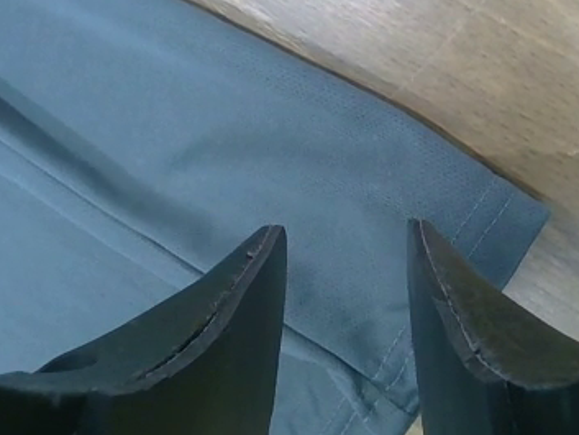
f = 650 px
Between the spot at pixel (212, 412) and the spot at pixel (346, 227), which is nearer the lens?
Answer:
the spot at pixel (212, 412)
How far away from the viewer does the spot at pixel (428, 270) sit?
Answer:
It's 11.1cm away.
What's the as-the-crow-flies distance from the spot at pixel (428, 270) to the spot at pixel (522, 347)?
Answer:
About 3.5cm, straight-line.
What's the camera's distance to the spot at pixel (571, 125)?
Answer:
The spot at pixel (571, 125) sits about 17.7cm away.
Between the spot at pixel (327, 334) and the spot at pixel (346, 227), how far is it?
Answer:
3.9cm
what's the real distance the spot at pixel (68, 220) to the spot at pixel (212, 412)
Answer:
Straight line: 18.3cm.
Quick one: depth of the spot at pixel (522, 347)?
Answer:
Close to 7.7cm.
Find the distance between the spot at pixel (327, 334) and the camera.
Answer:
22.4cm or so.
